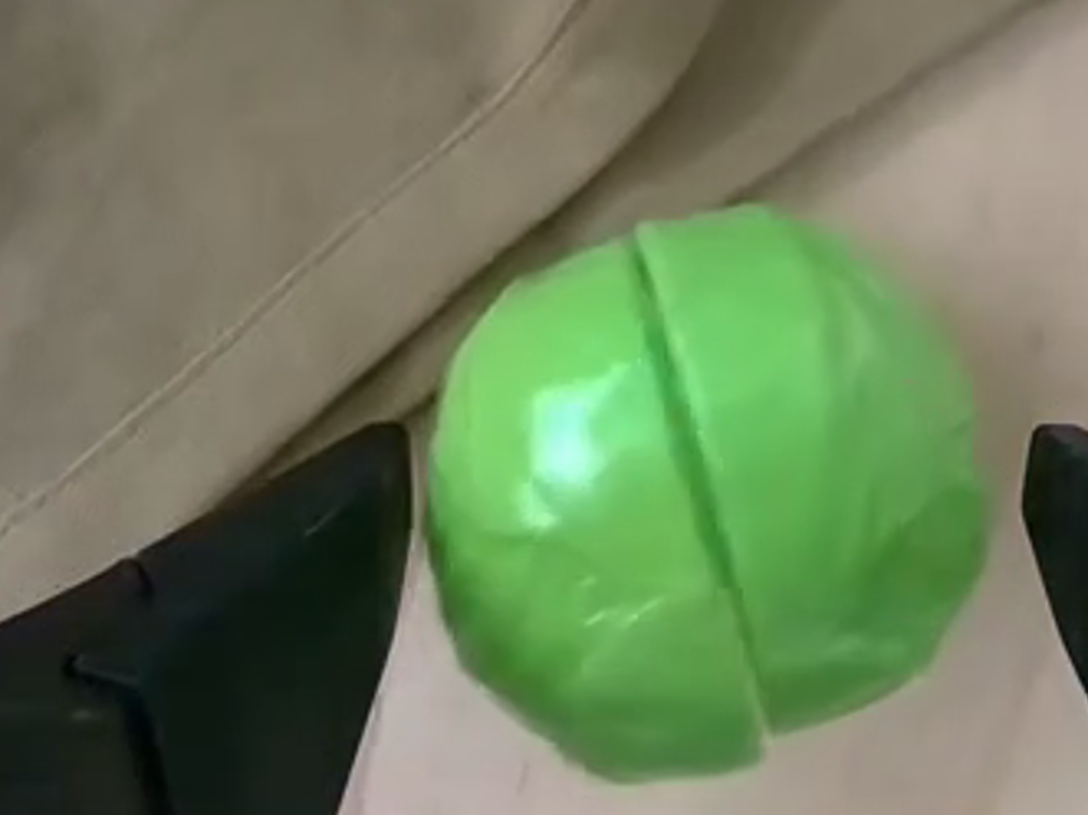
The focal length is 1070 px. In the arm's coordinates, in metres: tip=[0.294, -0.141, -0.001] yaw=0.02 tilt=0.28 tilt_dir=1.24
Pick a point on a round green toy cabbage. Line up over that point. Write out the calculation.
Round green toy cabbage: at (708, 484)
Going straight down, the gripper lands at: (742, 480)
Gap right in the image: about -0.007 m
Gap up in the image: about 0.005 m
Image right, in the arm's axes = (cos(yaw), sin(yaw)) = (cos(0.02), sin(0.02)) = (1.000, 0.020)
Image up, in the arm's axes = (-sin(yaw), cos(yaw)) = (-0.020, 1.000)
Move = gap right * image right + gap up * image up = -0.007 * (1.000, 0.020) + 0.005 * (-0.020, 1.000) = (-0.007, 0.005) m
Goal = tip + move = (0.294, -0.141) + (-0.007, 0.005) = (0.287, -0.136) m
Length of the move = sqrt((-0.007)^2 + 0.005^2) = 0.009 m
Lined up already (within 0.02 m)? 0.009 < 0.02, so yes
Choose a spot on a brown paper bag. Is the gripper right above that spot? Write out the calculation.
Brown paper bag: at (80, 57)
Going straight down, the gripper lands at: (742, 480)
Gap right in the image: about -0.067 m
Gap up in the image: about 0.043 m
Image right, in the arm's axes = (cos(yaw), sin(yaw)) = (cos(0.02), sin(0.02)) = (1.000, 0.020)
Image up, in the arm's axes = (-sin(yaw), cos(yaw)) = (-0.020, 1.000)
Move = gap right * image right + gap up * image up = -0.067 * (1.000, 0.020) + 0.043 * (-0.020, 1.000) = (-0.068, 0.042) m
Goal = tip + move = (0.294, -0.141) + (-0.068, 0.042) = (0.226, -0.099) m
Length of the move = sqrt((-0.068)^2 + 0.042^2) = 0.080 m
Lined up (within 0.02 m)? 0.080 >= 0.02, so no
